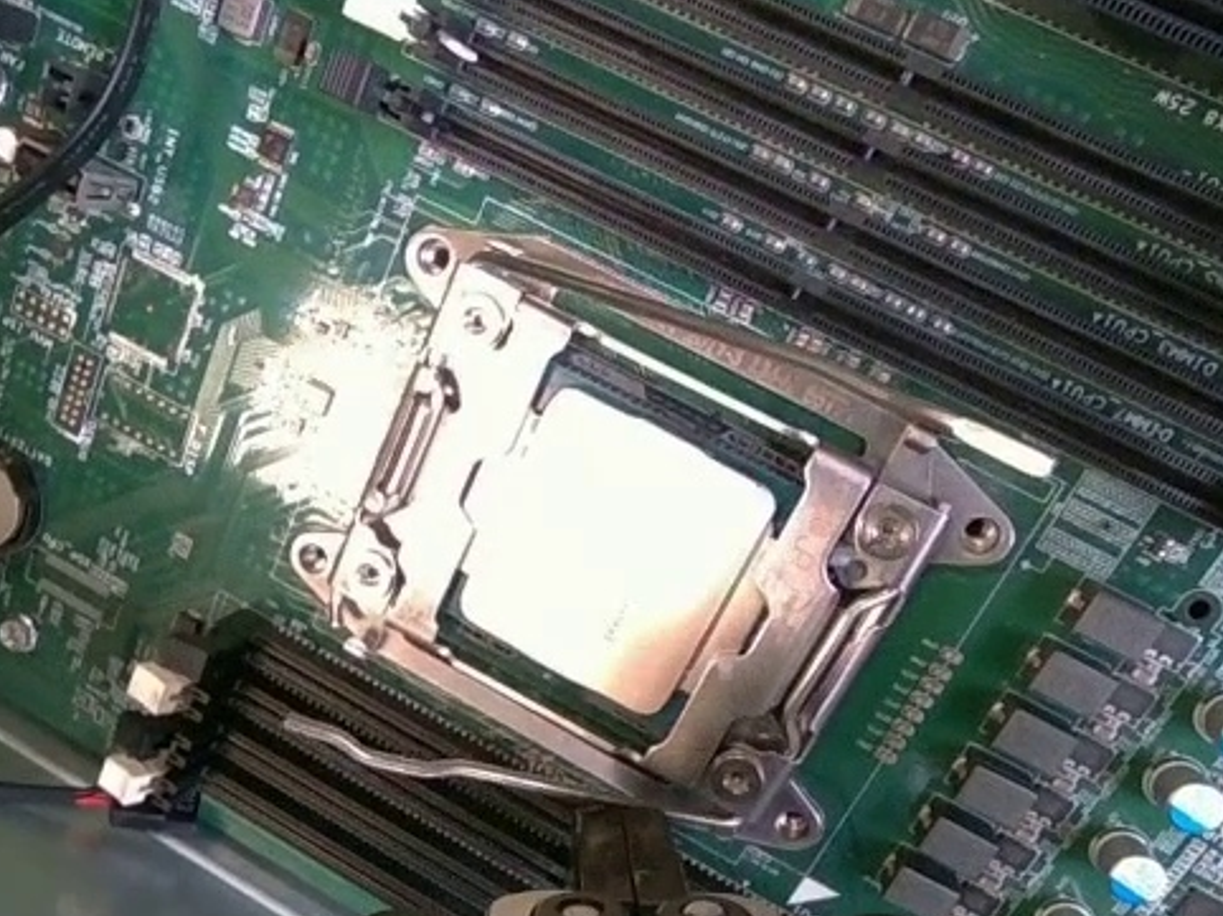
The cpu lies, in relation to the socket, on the left side of it in the image.
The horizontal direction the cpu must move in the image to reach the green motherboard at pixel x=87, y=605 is left.
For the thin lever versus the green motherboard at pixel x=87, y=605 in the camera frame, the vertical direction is down.
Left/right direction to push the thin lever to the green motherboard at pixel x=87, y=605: left.
